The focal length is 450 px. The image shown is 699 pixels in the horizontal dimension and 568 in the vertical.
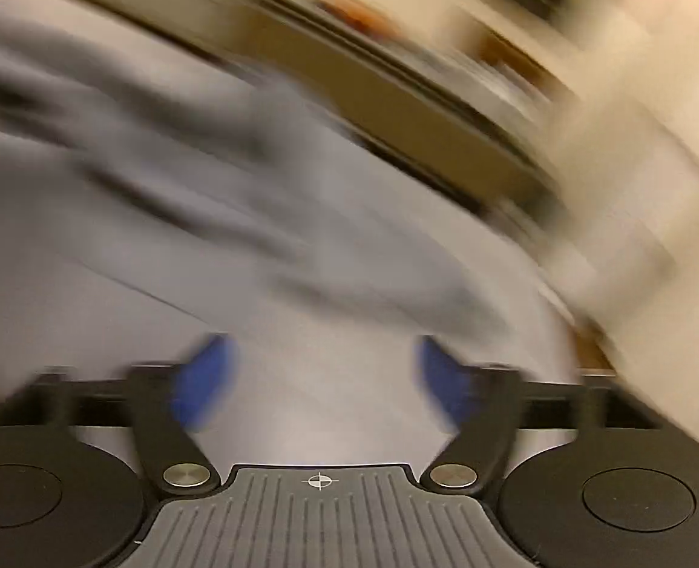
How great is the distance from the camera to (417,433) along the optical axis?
0.343m

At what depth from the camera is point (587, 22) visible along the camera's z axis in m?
1.395

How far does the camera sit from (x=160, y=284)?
0.984 feet

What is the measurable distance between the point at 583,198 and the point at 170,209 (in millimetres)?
1666

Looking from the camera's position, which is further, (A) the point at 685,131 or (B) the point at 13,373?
(A) the point at 685,131

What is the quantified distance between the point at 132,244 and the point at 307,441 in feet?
0.612

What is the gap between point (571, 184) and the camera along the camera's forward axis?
6.027 ft

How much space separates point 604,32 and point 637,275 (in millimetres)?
991

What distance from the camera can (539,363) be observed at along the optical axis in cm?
51.4

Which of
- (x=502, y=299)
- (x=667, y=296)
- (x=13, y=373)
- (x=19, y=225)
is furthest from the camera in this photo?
(x=667, y=296)

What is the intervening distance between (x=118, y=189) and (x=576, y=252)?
166.5 cm

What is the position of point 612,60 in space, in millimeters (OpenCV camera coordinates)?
(1100, -883, 1465)

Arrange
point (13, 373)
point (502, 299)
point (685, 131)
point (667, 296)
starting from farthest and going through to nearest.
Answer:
point (667, 296) > point (685, 131) > point (502, 299) > point (13, 373)

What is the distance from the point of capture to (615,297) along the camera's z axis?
1.683 m

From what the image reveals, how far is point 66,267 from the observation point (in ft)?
0.843

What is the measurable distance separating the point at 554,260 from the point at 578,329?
34.8 centimetres

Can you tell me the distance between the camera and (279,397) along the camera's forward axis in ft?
0.984

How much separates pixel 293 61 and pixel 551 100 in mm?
1040

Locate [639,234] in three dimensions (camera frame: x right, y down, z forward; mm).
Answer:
(1108, -167, 1465)

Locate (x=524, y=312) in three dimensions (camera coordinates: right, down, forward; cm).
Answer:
(23.5, 4.1, 57.9)

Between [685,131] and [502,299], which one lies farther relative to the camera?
[685,131]

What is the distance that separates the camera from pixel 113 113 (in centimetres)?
34.4

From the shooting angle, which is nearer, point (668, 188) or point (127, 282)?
point (127, 282)
